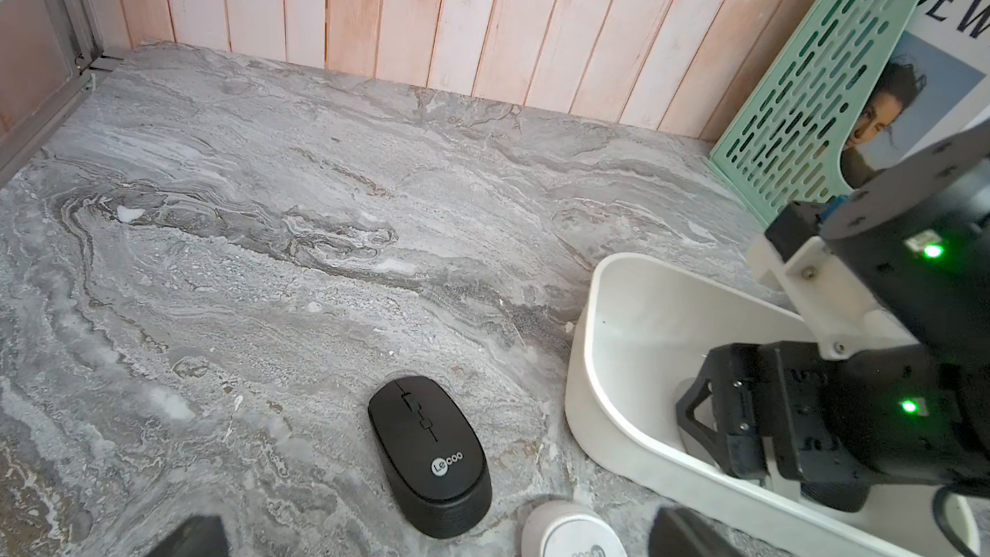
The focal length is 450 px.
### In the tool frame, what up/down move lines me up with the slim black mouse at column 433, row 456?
down: 11.9 cm

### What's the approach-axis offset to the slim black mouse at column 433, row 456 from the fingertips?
12.5 cm

